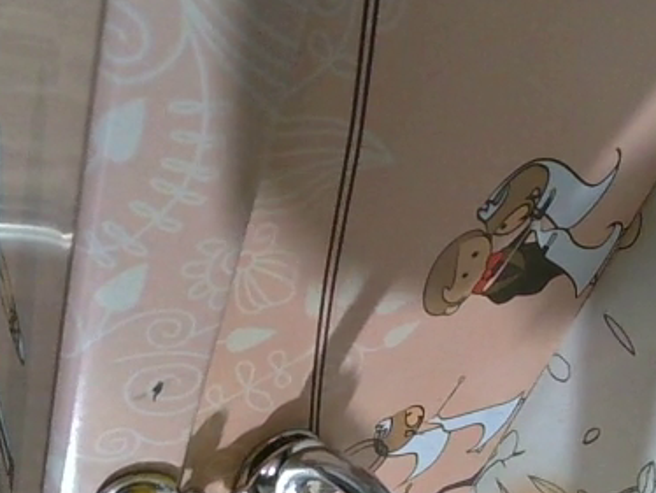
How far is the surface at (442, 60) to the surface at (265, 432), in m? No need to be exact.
approximately 0.05 meters
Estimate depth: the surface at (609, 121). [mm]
approximately 91 millimeters
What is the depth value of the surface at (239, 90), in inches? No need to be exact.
approximately 2 inches
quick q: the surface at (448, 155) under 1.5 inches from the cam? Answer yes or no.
no
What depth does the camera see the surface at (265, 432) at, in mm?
approximately 89 millimeters
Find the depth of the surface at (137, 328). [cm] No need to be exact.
approximately 7 centimeters
